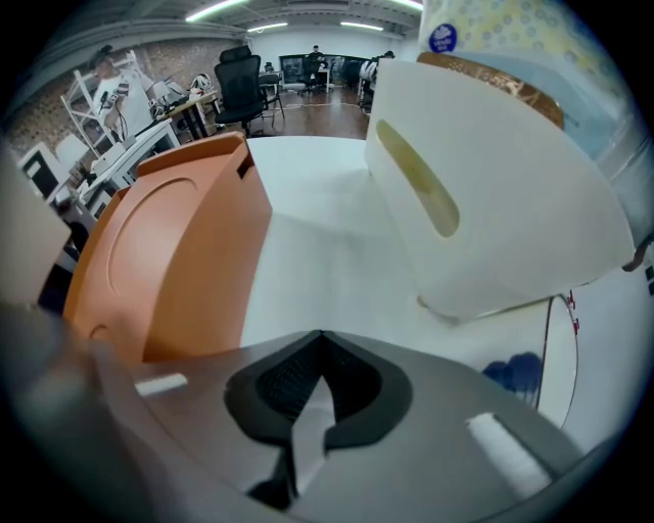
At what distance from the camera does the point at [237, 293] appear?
Maybe 9.5 centimeters.

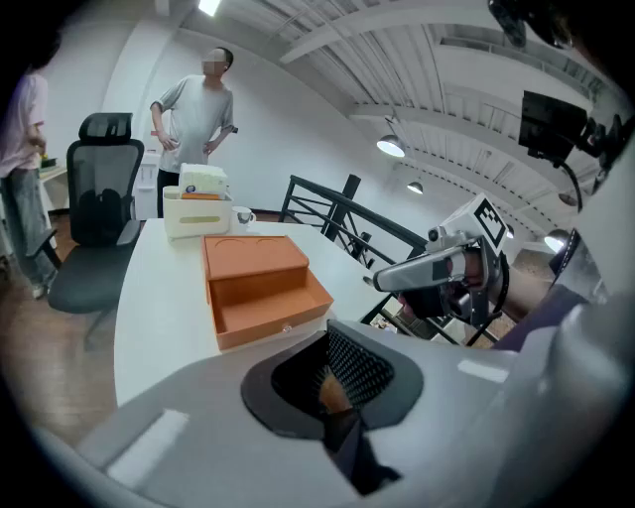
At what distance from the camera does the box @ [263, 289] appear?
Maybe 37.9 centimeters.

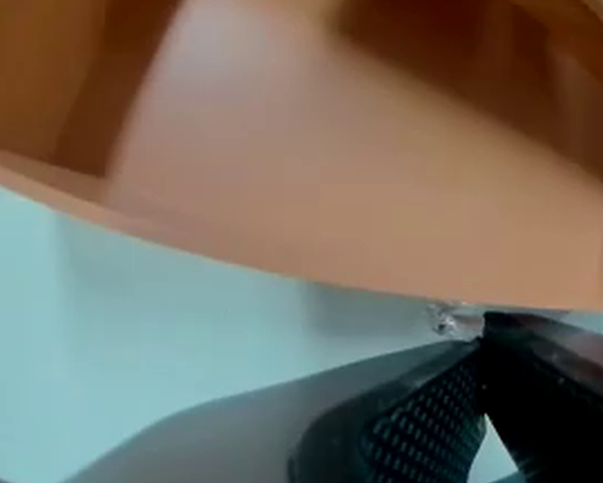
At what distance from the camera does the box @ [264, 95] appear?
Maybe 11.3 centimeters.

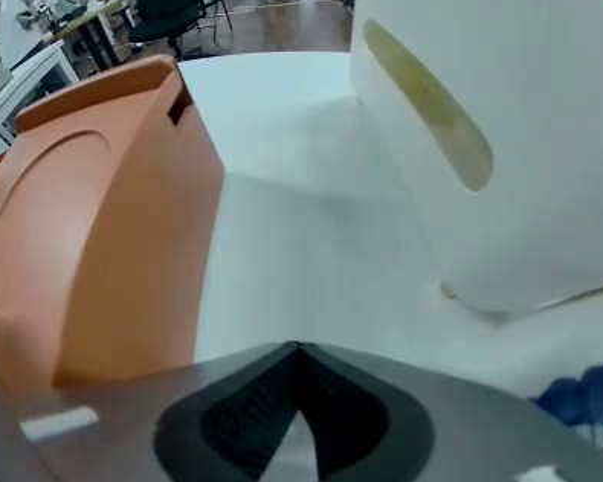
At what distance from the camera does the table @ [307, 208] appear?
Maybe 13.3 centimeters.

